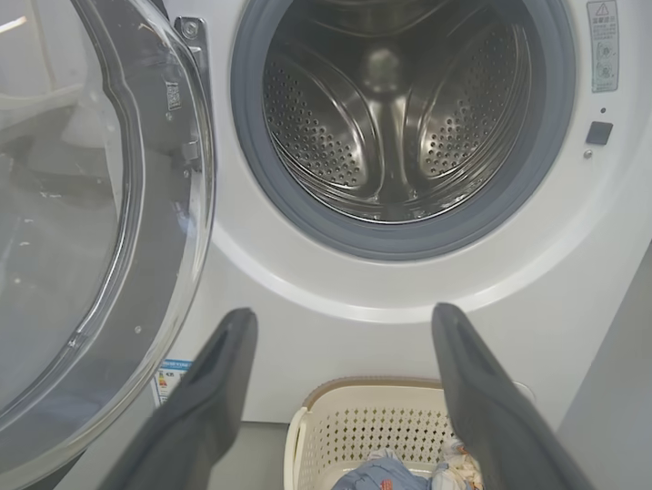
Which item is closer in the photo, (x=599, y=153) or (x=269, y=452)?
(x=599, y=153)

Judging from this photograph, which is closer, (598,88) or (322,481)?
(598,88)

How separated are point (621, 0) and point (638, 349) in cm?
72.7

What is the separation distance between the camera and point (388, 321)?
54.0cm

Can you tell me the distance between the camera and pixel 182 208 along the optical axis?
32.3 cm

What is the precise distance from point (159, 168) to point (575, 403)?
726mm

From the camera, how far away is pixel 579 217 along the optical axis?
466mm

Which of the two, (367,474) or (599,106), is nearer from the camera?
(599,106)

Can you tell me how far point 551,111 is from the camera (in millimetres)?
413

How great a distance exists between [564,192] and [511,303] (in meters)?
0.14

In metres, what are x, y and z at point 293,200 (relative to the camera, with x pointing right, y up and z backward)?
(-0.034, 0.046, -0.476)

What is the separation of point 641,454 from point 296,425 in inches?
21.09

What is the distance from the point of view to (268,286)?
515 millimetres

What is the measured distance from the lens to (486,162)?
48.8 centimetres

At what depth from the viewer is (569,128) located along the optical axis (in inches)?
16.70

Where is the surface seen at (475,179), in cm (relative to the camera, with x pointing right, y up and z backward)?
(16.8, 7.3, -49.7)

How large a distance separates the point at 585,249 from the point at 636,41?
0.21 m

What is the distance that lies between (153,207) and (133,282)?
56 millimetres

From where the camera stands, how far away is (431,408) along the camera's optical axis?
0.58 m

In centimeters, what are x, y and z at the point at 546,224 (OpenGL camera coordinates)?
(24.2, 2.2, -47.7)

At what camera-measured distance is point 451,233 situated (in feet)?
1.62
